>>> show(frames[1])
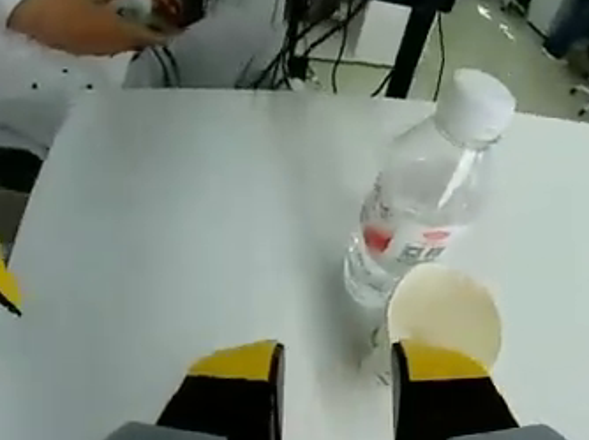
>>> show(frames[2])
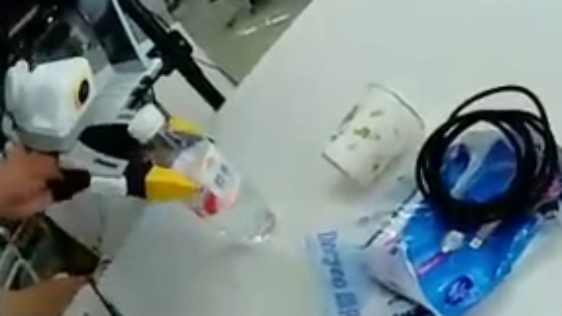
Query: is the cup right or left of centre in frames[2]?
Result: Right.
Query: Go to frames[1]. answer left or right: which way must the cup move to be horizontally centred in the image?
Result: Left.
